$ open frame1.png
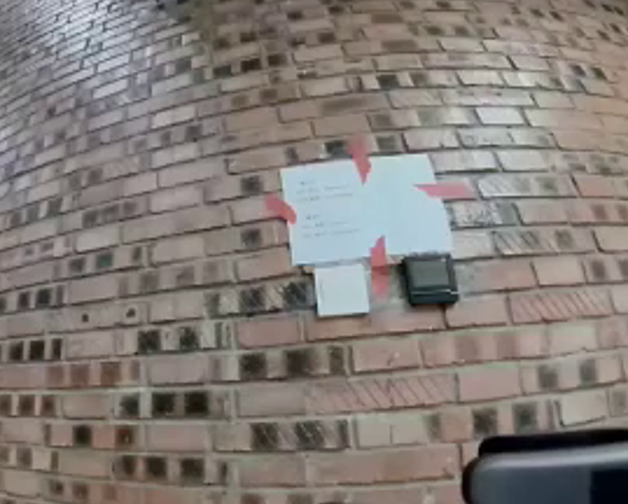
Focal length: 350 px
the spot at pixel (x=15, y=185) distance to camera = 73.3 cm
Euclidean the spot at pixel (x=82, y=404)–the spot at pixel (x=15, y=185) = 65.0 cm
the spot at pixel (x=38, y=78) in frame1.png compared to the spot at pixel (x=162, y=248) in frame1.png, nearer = the spot at pixel (x=162, y=248) in frame1.png
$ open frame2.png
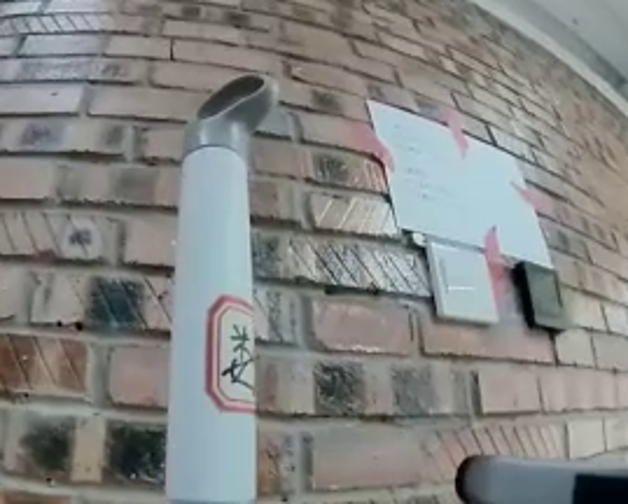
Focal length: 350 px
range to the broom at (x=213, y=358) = 8.8 cm
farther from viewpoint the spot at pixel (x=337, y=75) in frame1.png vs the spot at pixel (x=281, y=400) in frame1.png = the spot at pixel (x=337, y=75) in frame1.png
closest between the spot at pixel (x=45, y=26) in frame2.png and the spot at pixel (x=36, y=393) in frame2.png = the spot at pixel (x=36, y=393) in frame2.png
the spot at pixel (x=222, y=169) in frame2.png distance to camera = 10.7 cm
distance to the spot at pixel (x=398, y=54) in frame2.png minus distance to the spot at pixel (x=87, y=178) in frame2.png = 33.0 cm
